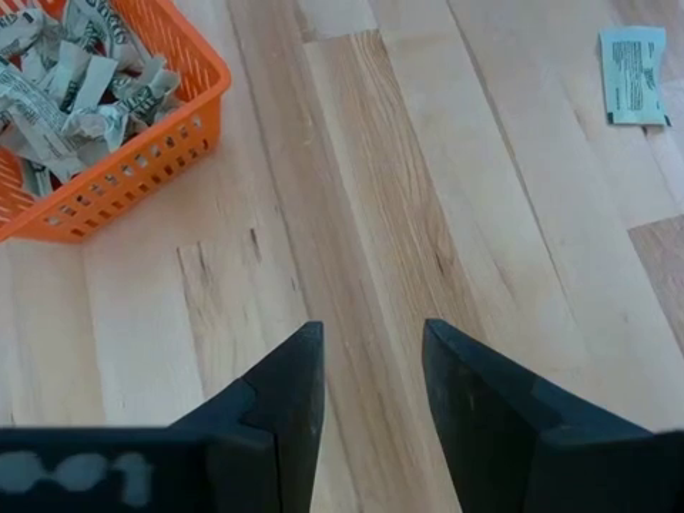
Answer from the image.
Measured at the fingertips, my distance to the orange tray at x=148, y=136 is 0.124 metres.
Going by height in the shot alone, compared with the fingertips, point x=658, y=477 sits lower.
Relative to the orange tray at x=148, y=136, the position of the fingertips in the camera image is lower.
